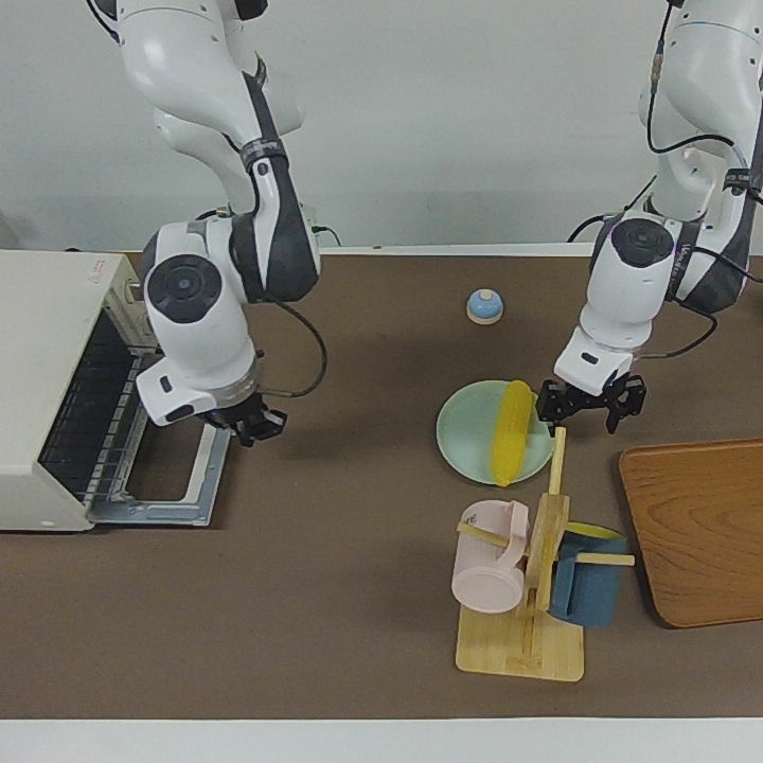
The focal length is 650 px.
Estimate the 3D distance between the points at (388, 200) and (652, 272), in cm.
133.9
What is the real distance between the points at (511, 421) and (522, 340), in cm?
20.5
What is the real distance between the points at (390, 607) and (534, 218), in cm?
139.3
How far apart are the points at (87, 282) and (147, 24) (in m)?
0.391
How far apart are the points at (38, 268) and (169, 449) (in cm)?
31.3
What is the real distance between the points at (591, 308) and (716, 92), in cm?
28.4
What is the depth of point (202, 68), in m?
0.689
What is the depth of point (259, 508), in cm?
94.2
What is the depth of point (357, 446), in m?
1.002
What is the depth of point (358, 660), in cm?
82.4
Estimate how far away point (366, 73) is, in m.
1.588
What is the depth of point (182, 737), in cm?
77.0
